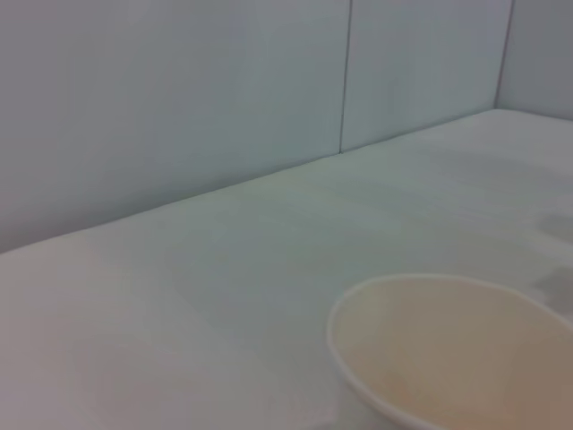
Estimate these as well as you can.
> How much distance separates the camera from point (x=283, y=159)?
It's roughly 0.533 metres from the lens.
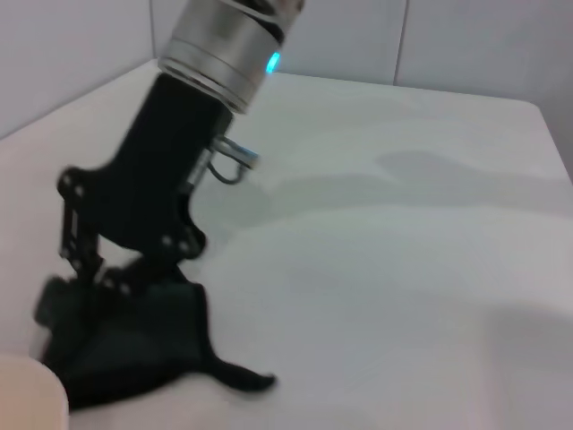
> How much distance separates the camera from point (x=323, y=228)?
It's roughly 0.471 metres from the lens.
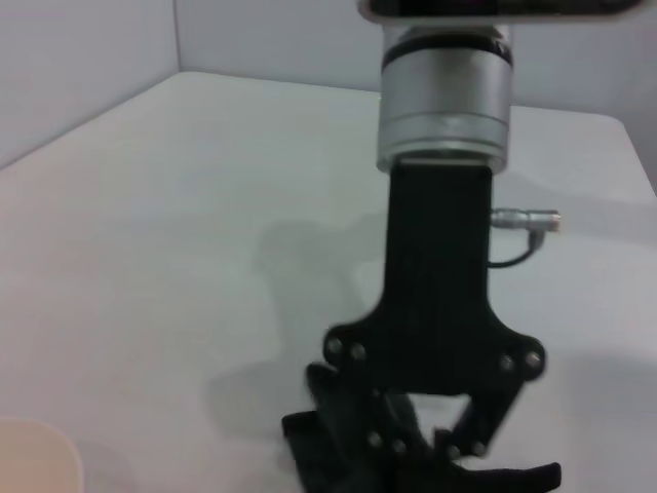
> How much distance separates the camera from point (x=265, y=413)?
It's roughly 0.337 metres from the lens.
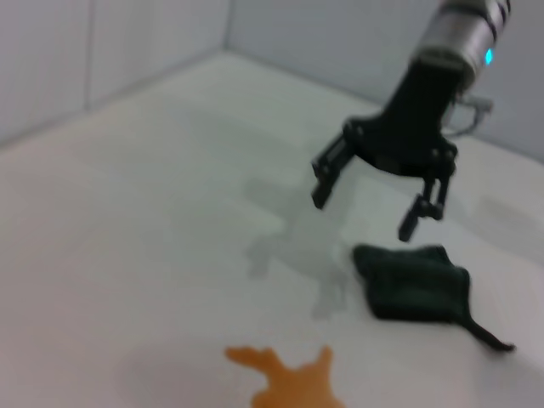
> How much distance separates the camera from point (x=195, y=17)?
It's roughly 0.784 metres from the lens.
